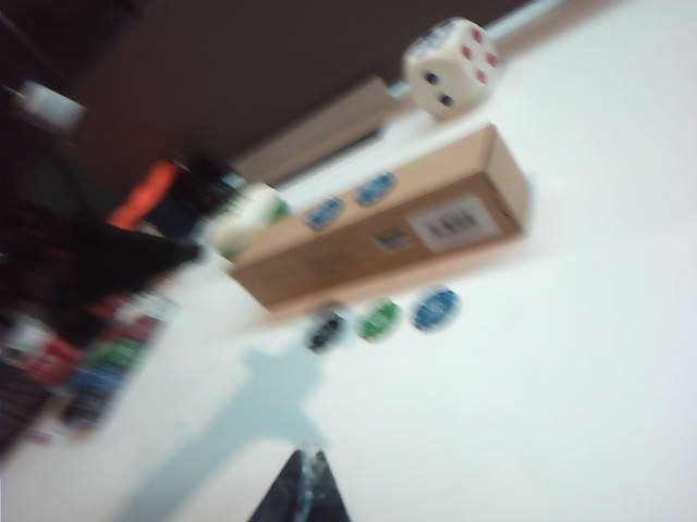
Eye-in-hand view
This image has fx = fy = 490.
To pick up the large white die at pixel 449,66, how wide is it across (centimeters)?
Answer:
11
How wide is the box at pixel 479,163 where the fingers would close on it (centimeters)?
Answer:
8
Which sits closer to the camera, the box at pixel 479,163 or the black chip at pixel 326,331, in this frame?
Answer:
box
